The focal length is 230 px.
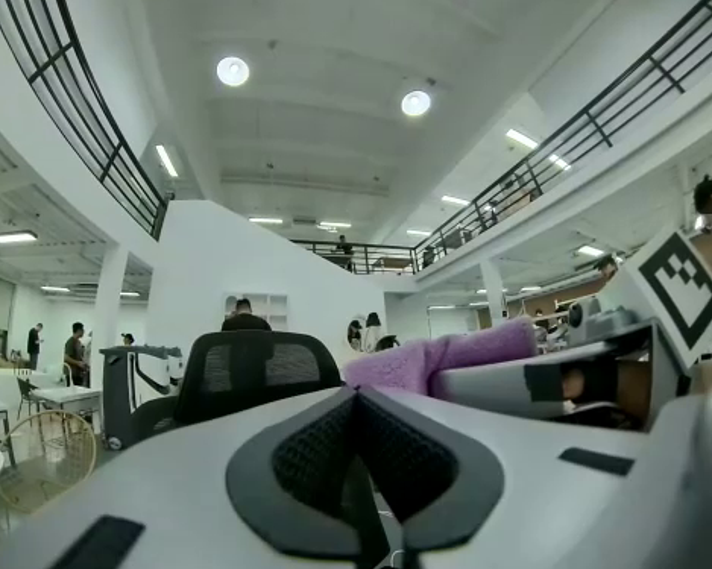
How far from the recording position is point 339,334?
3447mm

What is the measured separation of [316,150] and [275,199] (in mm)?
2340

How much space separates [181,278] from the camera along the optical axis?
2.944m

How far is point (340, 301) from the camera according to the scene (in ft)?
11.858

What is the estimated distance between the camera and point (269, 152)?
5.136 metres

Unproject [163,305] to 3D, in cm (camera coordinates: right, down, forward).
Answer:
(-282.5, 32.6, 276.6)

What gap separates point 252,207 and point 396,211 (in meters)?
4.814

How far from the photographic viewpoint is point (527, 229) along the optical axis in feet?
9.653

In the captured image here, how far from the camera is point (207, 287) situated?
3009 mm

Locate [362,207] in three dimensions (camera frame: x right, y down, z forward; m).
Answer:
(0.206, -2.621, 7.475)

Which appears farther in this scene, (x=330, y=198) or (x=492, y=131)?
(x=330, y=198)

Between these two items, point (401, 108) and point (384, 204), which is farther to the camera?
point (384, 204)

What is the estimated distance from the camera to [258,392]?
0.416 meters

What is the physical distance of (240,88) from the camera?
3399 millimetres

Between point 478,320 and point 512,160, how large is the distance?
568.6 cm

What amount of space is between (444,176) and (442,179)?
120mm

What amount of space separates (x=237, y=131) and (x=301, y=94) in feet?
5.890

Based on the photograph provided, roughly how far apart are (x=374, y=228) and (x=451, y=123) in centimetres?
484.6

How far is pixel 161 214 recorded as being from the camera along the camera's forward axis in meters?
3.196

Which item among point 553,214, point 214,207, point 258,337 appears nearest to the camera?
point 258,337

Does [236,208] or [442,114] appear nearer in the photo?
[442,114]

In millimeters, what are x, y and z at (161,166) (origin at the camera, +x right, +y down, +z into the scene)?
(-4843, -2938, 4263)

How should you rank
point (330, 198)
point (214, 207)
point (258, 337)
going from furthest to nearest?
point (330, 198), point (214, 207), point (258, 337)
